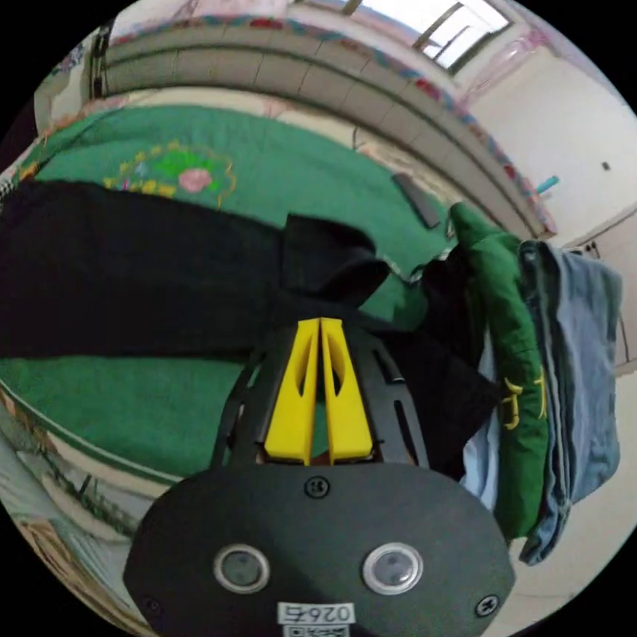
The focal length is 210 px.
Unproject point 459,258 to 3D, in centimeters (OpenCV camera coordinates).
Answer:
(23.2, -10.1, 29.7)

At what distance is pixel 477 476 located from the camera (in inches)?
6.55

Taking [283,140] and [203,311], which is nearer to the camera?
[203,311]

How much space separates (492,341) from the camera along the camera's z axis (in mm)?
219

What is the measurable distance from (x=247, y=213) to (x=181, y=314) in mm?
196

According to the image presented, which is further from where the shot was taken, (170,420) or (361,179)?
(361,179)

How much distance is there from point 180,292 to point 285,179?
0.978 ft

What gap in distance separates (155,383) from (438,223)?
29.84 inches

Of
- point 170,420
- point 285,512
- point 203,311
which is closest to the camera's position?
point 285,512

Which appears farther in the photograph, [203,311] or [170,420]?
[203,311]

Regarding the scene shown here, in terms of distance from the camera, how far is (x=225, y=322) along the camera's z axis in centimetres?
25.6

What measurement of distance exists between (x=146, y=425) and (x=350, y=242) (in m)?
0.402

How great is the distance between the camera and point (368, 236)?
1.147 feet

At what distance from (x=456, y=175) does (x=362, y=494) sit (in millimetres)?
1735

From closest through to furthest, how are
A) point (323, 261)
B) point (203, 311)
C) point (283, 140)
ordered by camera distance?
point (203, 311) → point (323, 261) → point (283, 140)

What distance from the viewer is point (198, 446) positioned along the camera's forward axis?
0.201 m

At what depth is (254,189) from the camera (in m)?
0.341

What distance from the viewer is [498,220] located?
4.375 feet

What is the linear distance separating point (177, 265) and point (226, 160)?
0.258 metres

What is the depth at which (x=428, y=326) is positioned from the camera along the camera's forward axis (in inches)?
11.59

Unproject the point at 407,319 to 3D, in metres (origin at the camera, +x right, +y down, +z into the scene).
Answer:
(0.170, 0.001, 0.384)

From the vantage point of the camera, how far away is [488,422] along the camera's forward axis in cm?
18.9

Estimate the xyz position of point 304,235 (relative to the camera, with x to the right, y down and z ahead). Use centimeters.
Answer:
(-2.3, -13.7, 33.4)
